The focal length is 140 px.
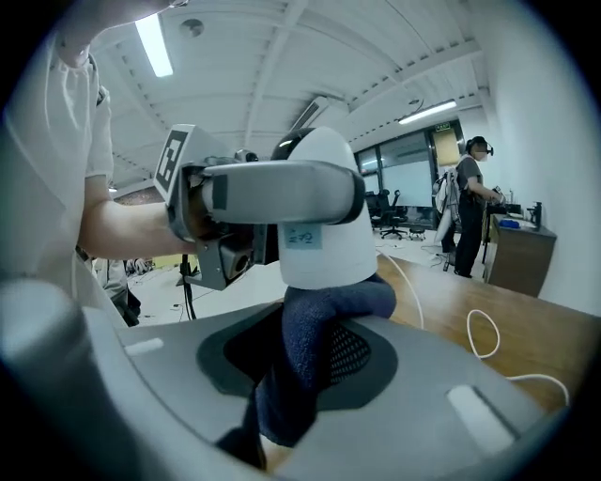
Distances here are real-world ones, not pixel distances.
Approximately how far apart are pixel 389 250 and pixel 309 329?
2697 millimetres

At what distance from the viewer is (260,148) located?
3801 mm

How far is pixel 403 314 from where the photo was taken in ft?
0.799

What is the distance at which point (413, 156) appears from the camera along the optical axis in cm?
295.1

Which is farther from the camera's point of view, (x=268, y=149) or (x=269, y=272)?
(x=268, y=149)

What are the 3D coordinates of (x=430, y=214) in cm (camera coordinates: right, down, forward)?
(340.9, -55.7, 298.4)

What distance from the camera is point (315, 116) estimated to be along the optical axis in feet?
7.288

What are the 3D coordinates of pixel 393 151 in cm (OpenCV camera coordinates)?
(273.1, -248.6, 341.6)

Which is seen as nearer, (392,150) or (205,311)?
(205,311)

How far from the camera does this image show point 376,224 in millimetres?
3827

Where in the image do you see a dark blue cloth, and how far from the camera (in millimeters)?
[315,349], 80 millimeters

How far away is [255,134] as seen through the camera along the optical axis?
3.024m

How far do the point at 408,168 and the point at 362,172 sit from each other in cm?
162.8

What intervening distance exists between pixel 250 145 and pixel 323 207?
4465 mm

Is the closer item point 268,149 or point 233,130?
point 233,130

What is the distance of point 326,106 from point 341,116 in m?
0.520

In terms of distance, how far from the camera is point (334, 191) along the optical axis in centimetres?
7.4

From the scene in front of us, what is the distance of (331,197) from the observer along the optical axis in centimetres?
7.4
